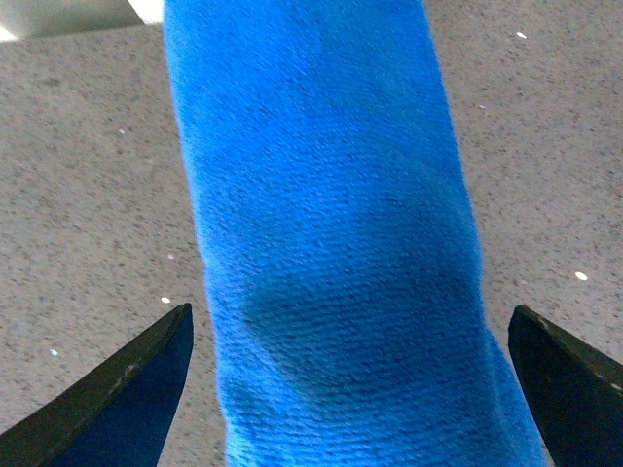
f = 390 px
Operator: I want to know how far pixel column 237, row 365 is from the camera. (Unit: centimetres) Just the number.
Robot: 10.0
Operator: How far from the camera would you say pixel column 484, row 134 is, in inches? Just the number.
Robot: 11.8
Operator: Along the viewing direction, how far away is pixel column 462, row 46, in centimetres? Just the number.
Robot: 31.6
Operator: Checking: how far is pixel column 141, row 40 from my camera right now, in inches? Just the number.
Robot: 13.0
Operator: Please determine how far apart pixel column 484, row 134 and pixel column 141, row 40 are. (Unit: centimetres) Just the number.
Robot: 29.6
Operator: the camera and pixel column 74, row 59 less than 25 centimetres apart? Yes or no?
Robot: No
